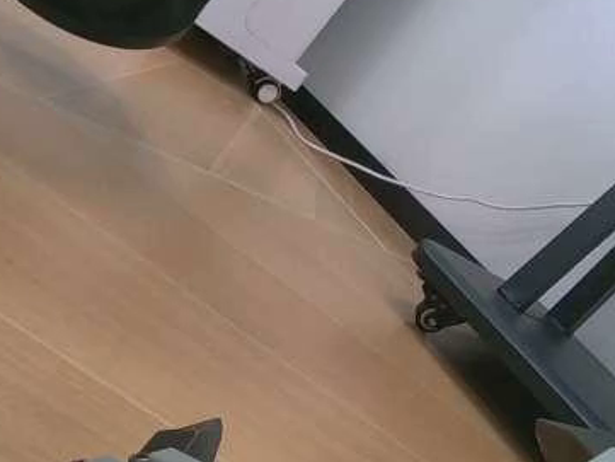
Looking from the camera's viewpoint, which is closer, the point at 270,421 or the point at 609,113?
the point at 270,421

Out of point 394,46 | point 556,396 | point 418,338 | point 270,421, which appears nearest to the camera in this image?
point 270,421

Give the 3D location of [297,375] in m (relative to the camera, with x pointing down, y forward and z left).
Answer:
(0.102, 0.466, 0.007)

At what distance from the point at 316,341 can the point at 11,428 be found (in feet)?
1.002

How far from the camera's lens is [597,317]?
1048 mm

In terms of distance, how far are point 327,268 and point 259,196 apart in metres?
0.120

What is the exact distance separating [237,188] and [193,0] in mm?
222

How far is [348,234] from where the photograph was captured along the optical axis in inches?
36.92

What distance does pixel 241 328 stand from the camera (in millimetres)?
466

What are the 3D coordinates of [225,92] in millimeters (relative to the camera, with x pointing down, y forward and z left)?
(-229, 1146, 135)

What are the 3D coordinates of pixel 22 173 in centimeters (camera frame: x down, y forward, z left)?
(-3.6, 43.6, 17.9)

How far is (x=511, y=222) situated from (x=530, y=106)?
0.217m

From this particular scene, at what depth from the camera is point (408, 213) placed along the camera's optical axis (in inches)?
50.79

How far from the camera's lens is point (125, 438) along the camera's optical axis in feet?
0.974

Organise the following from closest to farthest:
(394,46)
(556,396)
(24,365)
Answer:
(24,365) < (556,396) < (394,46)

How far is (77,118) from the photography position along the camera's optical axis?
0.580m

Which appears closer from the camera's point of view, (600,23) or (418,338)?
(418,338)

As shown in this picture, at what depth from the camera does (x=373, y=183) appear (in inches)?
53.14

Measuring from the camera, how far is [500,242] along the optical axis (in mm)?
1176

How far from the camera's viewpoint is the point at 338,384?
0.498 meters

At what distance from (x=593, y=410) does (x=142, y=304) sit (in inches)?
18.60

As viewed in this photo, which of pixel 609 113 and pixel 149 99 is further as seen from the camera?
pixel 609 113

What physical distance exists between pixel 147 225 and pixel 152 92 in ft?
1.199
